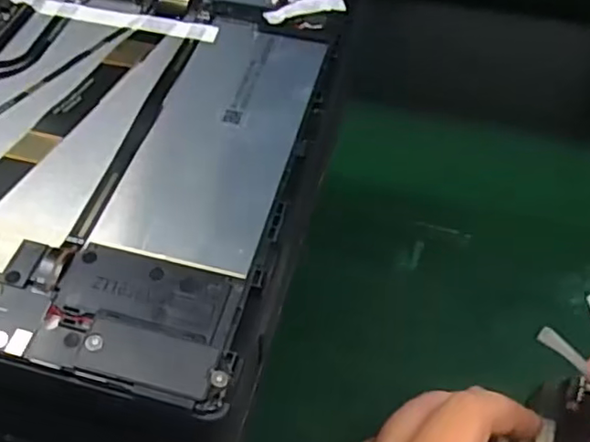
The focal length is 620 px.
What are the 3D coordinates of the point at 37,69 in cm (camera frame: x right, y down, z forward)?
(-10.3, -6.1, 24.4)

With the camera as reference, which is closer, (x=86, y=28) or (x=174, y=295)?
(x=174, y=295)

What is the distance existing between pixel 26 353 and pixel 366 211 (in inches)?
10.32

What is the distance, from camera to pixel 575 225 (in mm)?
392

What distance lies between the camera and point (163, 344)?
161mm

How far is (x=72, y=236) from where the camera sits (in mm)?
187

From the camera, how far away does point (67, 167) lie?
0.678 ft

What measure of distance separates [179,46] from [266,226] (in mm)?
106

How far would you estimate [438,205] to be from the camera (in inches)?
15.75

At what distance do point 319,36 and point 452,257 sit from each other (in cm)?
17.7

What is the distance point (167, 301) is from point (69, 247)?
0.127ft

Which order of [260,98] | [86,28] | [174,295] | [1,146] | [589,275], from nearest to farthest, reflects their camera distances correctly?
1. [174,295]
2. [1,146]
3. [260,98]
4. [86,28]
5. [589,275]

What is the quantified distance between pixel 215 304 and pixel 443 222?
10.01 inches

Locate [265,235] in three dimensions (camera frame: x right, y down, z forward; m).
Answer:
(-0.010, 0.005, 0.191)

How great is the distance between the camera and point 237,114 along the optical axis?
232 millimetres

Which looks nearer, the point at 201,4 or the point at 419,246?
the point at 201,4

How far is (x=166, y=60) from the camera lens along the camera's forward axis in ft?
0.826

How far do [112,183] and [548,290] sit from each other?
0.275 metres

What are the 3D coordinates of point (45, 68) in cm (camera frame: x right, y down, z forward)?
(-10.1, -6.1, 24.5)

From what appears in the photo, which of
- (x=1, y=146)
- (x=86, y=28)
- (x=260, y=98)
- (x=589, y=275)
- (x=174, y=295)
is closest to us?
(x=174, y=295)

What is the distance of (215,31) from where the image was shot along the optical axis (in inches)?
10.53

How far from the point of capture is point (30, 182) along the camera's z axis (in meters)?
0.200

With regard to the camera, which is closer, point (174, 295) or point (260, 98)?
point (174, 295)
